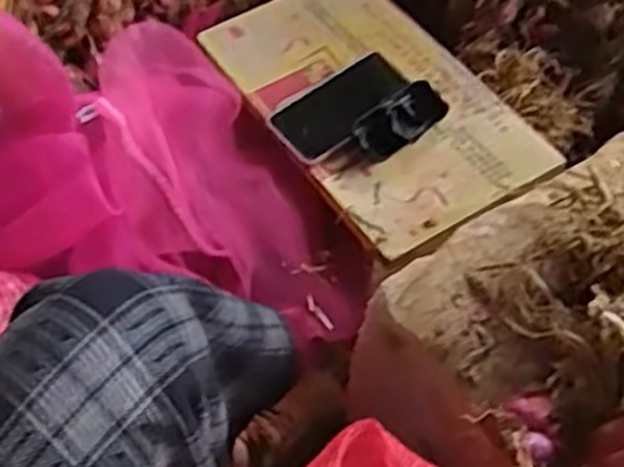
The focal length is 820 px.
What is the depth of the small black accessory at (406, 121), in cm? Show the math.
Edges: (358, 149), (439, 93)
True size across the view: about 10.4 cm
Size in the image = sqrt((439 - 358)^2 + (149 - 93)^2) = 98 px
Distance from the camera = focal length * true size / size in the image = 820 * 10.4 / 98 = 87.0 cm
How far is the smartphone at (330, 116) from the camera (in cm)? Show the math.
Edges: (285, 144), (393, 66)
True size across the view: about 14.4 cm
Size in the image = sqrt((393 - 285)^2 + (144 - 66)^2) = 133 px
Distance from the camera = focal length * true size / size in the image = 820 * 14.4 / 133 = 88.8 cm
